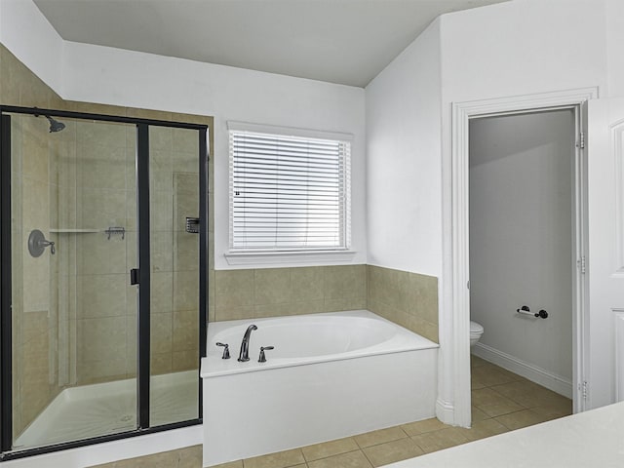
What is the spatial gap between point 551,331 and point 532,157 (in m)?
1.37

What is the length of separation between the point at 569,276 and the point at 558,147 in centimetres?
96

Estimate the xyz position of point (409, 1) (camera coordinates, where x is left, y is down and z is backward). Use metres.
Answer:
(-0.58, -1.39, -2.13)

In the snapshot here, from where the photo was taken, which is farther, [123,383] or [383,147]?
[383,147]

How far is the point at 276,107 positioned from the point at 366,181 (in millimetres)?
1044

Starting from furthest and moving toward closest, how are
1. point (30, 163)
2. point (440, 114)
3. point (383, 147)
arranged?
point (383, 147) > point (440, 114) > point (30, 163)

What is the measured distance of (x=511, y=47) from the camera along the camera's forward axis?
2125 mm

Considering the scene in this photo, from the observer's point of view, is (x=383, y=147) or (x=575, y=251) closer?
(x=575, y=251)

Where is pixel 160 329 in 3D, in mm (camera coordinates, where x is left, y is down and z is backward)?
(886, 556, -2080)

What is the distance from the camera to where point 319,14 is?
89.0 inches

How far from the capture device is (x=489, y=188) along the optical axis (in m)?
3.31

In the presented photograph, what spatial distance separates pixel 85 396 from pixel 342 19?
2.75 meters

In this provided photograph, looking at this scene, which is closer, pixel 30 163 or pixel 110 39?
pixel 30 163

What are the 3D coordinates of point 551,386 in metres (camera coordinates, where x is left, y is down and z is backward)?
(-1.82, 1.16, -2.71)

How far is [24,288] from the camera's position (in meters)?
1.88

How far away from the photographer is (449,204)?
2254 millimetres

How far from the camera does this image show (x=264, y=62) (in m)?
2.87

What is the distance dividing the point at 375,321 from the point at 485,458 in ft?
7.89

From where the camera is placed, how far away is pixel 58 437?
1.88m

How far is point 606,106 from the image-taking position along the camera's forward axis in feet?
6.23

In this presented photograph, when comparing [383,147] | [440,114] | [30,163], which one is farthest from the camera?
[383,147]

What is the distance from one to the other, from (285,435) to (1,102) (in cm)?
232

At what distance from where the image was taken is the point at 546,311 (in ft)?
9.05
